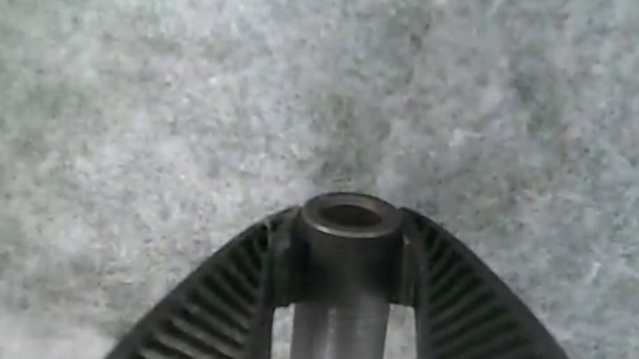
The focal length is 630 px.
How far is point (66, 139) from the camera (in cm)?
13.3
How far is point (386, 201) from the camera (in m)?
0.135
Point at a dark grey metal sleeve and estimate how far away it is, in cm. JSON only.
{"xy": [348, 231], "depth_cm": 11.1}
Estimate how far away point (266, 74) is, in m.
0.130
